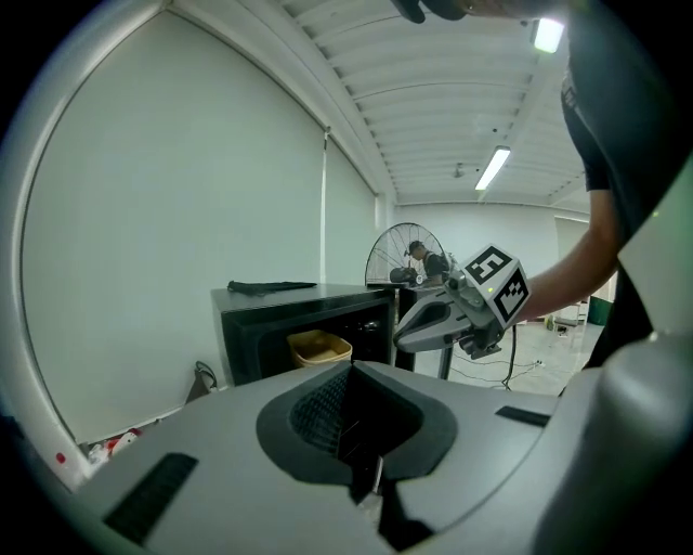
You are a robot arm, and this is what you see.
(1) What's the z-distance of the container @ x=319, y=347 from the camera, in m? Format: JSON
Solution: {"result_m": 0.41}
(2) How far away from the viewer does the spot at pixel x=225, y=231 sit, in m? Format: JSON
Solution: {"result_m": 0.72}
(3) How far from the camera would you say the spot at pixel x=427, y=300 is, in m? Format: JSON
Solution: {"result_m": 0.25}
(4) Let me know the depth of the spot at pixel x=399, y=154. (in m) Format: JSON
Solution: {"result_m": 2.29}
